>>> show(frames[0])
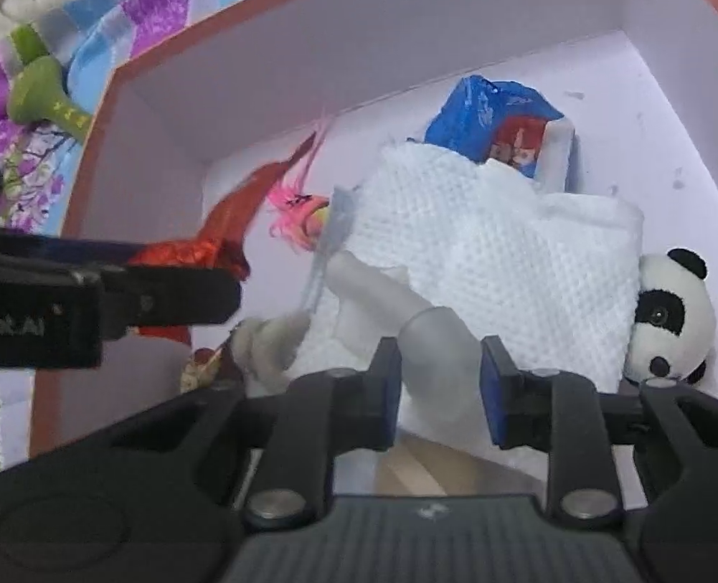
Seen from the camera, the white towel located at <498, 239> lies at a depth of 19 cm.
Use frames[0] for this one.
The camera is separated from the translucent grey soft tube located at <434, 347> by 15 cm.
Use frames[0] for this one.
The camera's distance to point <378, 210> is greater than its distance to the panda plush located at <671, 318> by 3 cm.
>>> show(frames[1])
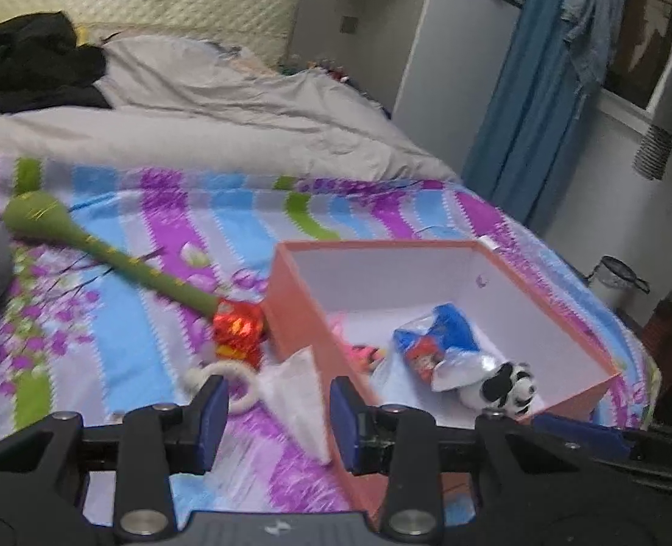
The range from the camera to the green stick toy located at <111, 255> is 56 cm.
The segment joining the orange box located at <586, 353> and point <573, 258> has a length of 216 cm.
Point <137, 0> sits 154 cm from the camera.
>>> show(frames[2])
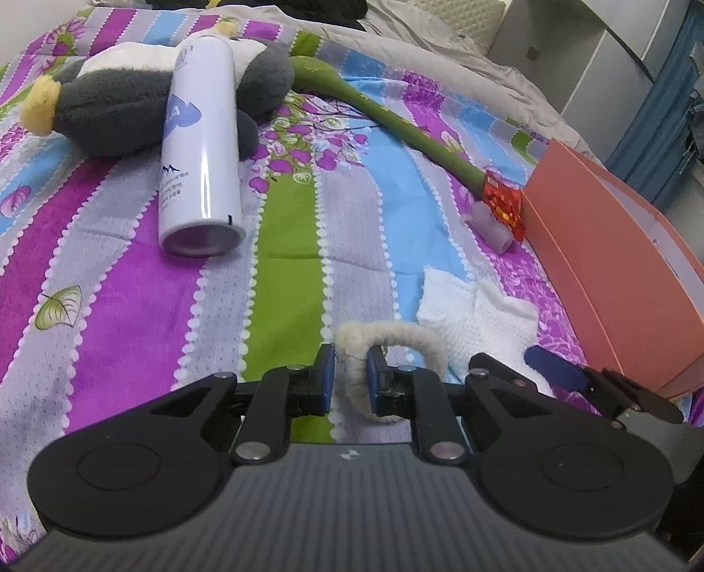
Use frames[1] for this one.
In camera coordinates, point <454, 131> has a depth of 245 cm.
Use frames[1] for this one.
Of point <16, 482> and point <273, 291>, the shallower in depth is point <16, 482>.
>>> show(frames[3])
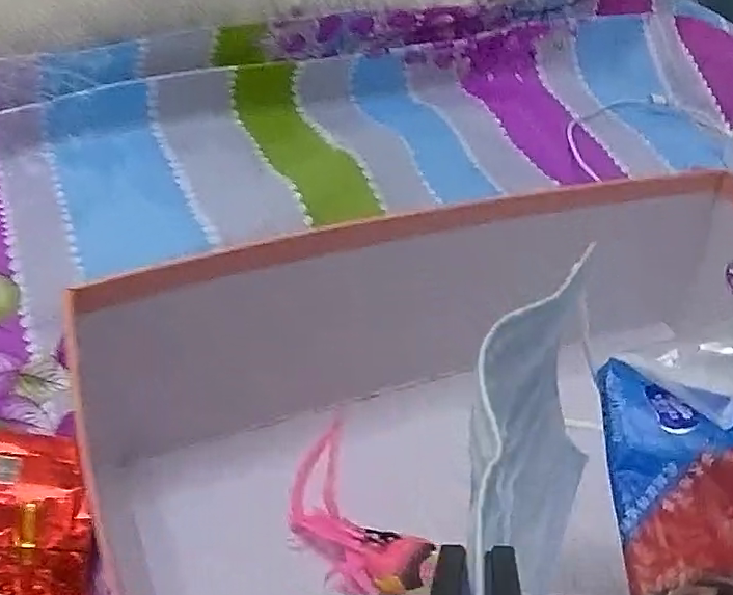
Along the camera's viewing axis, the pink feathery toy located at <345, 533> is 33 cm out.
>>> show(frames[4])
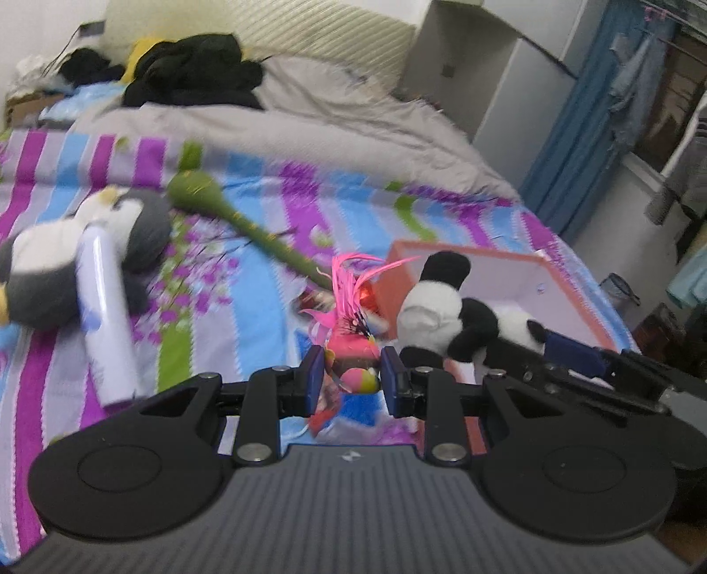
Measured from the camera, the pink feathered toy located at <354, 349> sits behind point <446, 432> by 8 cm.
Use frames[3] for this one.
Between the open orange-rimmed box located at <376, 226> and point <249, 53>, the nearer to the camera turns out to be the open orange-rimmed box located at <376, 226>.
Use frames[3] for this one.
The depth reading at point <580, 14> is 69 cm.
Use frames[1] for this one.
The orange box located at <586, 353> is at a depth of 51 cm.
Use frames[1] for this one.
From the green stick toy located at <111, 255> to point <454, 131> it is 226 cm.
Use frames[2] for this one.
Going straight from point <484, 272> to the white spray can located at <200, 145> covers 25 cm.
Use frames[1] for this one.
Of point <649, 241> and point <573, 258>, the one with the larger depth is point <573, 258>.
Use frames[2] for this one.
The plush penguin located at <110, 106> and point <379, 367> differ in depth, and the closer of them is point <379, 367>.
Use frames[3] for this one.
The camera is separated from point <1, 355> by 40 cm.
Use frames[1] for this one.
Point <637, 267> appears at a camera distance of 206 cm.
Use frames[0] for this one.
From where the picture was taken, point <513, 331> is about 18 cm away.
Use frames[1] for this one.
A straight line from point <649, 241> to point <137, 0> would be 269 cm long.
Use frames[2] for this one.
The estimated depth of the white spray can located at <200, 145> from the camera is 19 cm.
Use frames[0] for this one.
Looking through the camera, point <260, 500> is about 7 cm away.
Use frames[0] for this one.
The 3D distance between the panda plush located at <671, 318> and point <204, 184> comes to 34 cm.
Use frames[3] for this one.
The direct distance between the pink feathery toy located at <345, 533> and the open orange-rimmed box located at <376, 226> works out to 13 cm.
